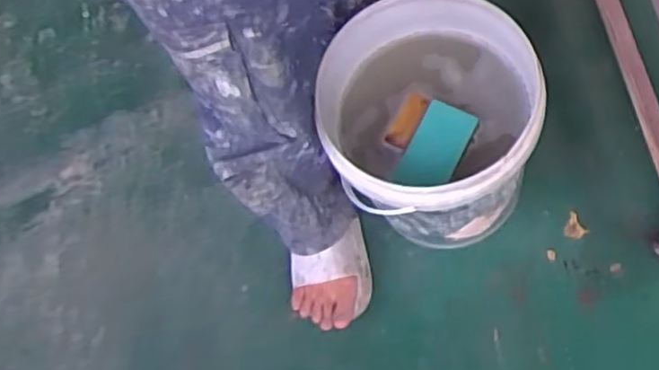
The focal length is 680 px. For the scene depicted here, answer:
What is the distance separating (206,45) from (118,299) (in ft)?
2.043

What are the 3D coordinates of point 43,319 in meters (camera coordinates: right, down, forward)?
(-0.402, 0.190, 1.166)

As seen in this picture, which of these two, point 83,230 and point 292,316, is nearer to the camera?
point 292,316

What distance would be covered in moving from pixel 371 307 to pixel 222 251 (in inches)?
9.80

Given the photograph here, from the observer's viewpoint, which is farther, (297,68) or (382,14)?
(382,14)

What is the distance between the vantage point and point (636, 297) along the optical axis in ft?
3.314

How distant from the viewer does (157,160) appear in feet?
3.997

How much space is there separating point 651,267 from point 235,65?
73.8 cm

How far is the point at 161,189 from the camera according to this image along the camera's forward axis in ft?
3.959

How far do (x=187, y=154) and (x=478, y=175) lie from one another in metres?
0.608

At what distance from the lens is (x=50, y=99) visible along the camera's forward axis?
1302 millimetres

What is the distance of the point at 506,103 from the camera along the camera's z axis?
2.917 feet

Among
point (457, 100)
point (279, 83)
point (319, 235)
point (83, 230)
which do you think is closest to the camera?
point (279, 83)

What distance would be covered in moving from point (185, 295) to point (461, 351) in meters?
0.425

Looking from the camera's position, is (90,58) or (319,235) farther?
(90,58)

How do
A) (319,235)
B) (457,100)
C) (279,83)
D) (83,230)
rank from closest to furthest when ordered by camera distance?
(279,83) < (457,100) < (319,235) < (83,230)

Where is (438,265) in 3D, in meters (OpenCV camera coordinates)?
(0.178, 0.128, 1.090)

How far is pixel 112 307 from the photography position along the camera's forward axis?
3.761 ft

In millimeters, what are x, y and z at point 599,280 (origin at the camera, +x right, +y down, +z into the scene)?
(426, 155, 1027)

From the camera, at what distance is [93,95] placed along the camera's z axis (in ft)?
4.235

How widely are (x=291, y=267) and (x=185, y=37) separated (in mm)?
544

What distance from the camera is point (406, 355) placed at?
1.055 m

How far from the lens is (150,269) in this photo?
115.4cm
